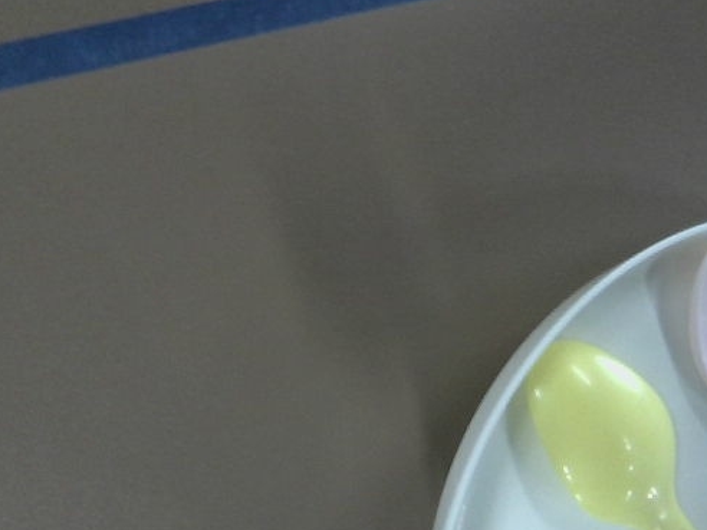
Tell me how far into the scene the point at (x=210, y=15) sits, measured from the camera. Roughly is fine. 17 centimeters, roughly.
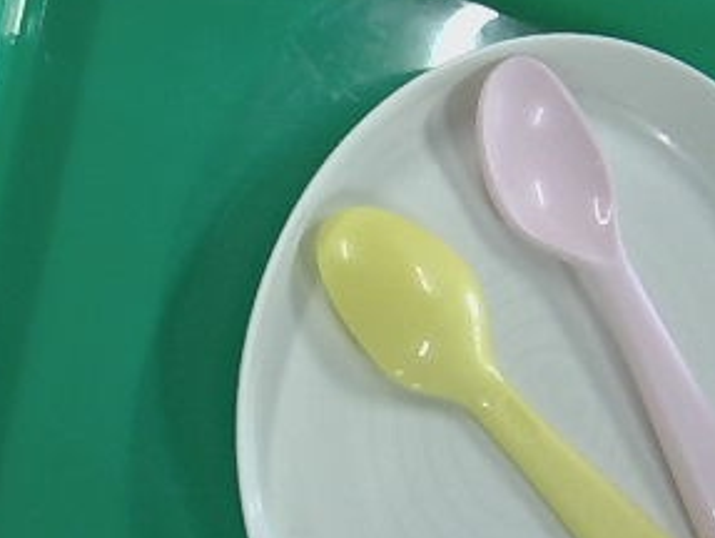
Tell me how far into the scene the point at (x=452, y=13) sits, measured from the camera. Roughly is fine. 29 centimeters, roughly.
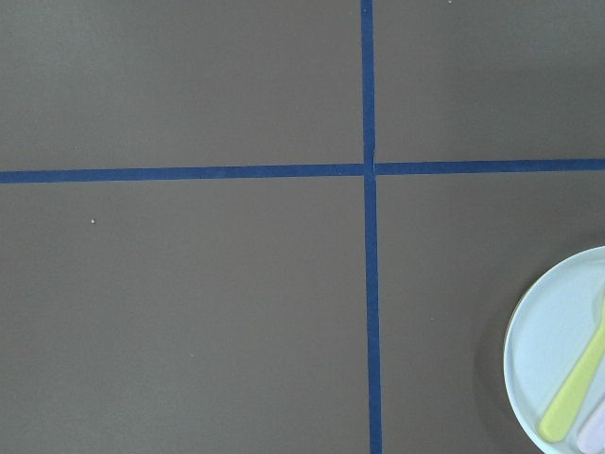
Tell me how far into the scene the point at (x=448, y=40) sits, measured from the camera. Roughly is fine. 37 centimeters, roughly.
